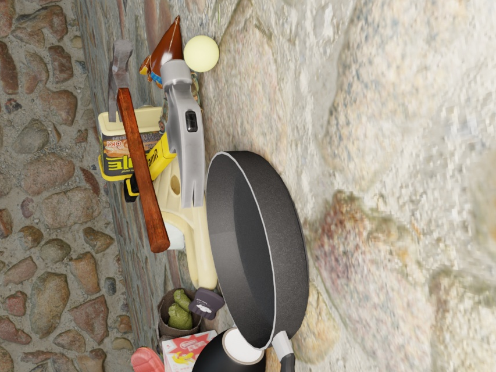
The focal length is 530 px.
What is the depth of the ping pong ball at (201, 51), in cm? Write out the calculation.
Edges: (201, 35), (201, 72)
Actual size across the view ≈ 4.2 cm
Apparent size = 72 - 35 = 37 px
Depth = focal length × actual size / apparent size = 530 × 4.2 / 37 = 60.2 cm
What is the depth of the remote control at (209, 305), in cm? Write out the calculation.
Edges: (195, 291), (224, 305)
Actual size across the view ≈ 4.9 cm
Apparent size = √((224 - 195)² + (305 - 291)²) = 32 px
Depth = focal length × actual size / apparent size = 530 × 4.9 / 32 = 81.2 cm
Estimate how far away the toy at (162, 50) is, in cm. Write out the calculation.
Edges: (180, 17), (139, 73)
Actual size across the view ≈ 10.0 cm
Apparent size = √((180 - 139)² + (73 - 17)²) = 69 px
Depth = focal length × actual size / apparent size = 530 × 10.0 / 69 = 76.8 cm
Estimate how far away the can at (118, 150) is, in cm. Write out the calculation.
Edges: (106, 111), (106, 180)
Actual size across the view ≈ 12.1 cm
Apparent size = 180 - 111 = 69 px
Depth = focal length × actual size / apparent size = 530 × 12.1 / 69 = 92.9 cm
